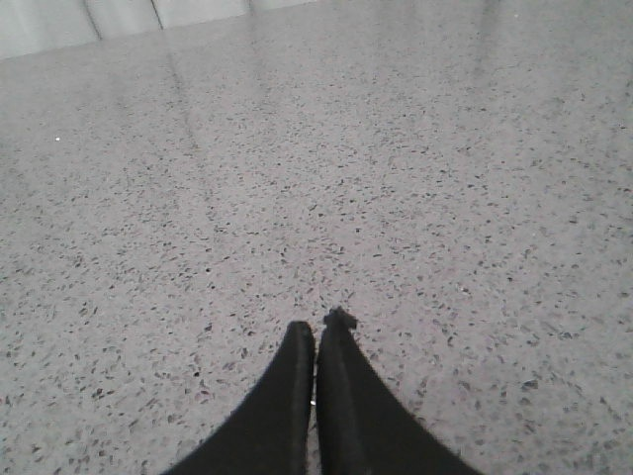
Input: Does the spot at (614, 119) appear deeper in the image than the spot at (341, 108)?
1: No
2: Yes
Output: 1
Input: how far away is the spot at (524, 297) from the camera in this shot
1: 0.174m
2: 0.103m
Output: 1
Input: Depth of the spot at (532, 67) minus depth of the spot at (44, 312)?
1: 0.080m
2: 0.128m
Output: 2
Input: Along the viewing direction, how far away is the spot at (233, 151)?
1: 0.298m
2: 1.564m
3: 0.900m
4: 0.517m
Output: 1
